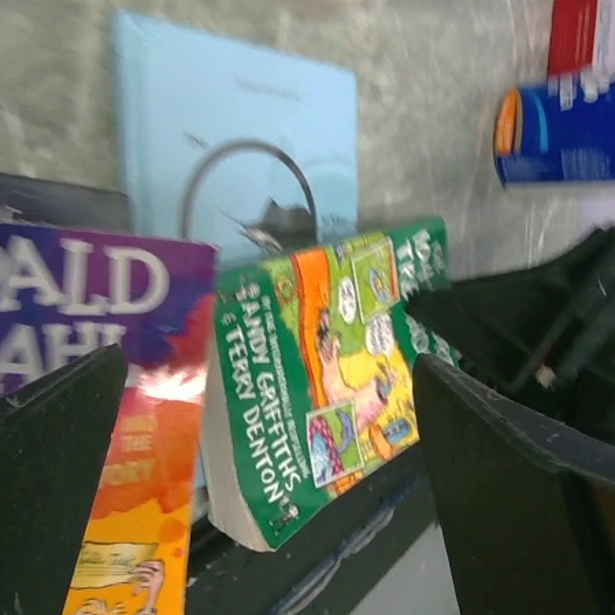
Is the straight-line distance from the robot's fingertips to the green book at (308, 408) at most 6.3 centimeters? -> No
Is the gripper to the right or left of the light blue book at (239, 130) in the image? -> Right
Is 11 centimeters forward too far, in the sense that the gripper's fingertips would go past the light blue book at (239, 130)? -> No
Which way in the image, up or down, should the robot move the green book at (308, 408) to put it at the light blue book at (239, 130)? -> Up
